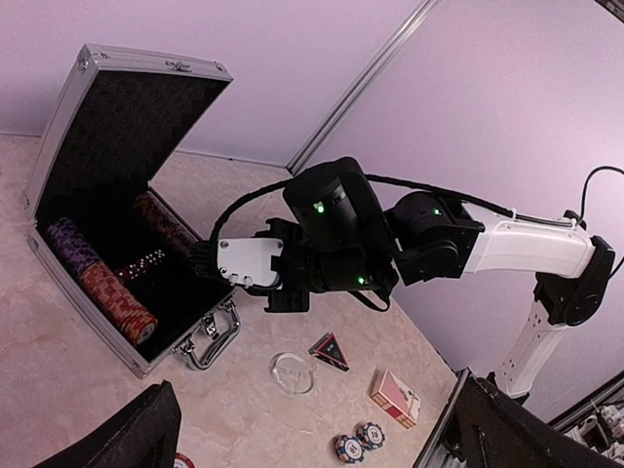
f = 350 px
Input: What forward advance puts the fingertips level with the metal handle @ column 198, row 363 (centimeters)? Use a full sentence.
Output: Projected onto the approach axis, the distance from the fingertips to the metal handle @ column 198, row 363 comes to 18.2 centimeters.
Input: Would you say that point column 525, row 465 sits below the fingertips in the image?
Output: Yes.
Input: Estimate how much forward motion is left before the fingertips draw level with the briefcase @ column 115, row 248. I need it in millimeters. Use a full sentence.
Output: In the gripper's forward direction, the gap from the tips to the briefcase @ column 115, row 248 measures 264 millimeters.
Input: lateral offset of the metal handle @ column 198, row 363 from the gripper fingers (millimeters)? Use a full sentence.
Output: I need to move sideways to line up with the metal handle @ column 198, row 363, and the move is 123 millimeters to the left.
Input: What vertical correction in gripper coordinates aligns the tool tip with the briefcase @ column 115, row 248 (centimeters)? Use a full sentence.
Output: The gripper's vertical error to the briefcase @ column 115, row 248, expressed in its own frame, is 9.0 centimeters down.
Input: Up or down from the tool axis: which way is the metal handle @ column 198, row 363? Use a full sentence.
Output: To aim directly at the metal handle @ column 198, row 363, the end effector must shift, in its own frame, down.
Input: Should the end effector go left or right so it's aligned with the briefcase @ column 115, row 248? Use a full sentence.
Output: The lateral correction needed for the briefcase @ column 115, row 248 is to the left.
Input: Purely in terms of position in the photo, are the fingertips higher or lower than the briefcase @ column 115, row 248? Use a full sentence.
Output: The fingertips are lower in the photo.
